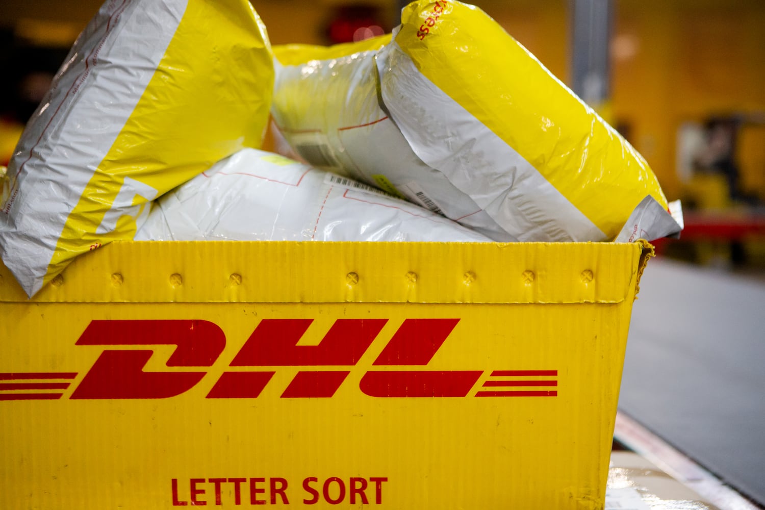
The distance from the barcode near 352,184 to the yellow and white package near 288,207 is 0.061 metres.
